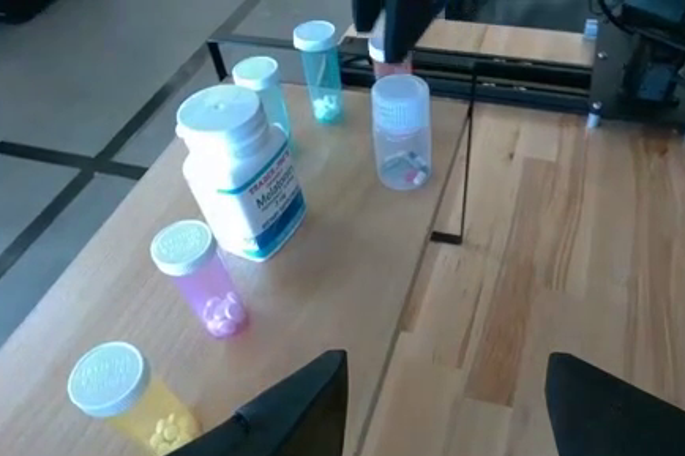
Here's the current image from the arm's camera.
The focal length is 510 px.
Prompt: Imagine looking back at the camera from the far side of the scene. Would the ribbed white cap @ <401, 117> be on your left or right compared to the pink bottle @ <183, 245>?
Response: left

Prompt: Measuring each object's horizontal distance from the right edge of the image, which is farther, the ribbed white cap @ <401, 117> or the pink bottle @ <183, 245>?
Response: the pink bottle

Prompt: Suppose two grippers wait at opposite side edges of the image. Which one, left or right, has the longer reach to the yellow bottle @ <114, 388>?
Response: right

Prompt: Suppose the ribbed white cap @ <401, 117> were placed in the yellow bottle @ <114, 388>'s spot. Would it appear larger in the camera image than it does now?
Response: yes

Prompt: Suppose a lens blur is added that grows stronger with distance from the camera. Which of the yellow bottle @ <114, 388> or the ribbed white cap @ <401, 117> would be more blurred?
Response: the ribbed white cap

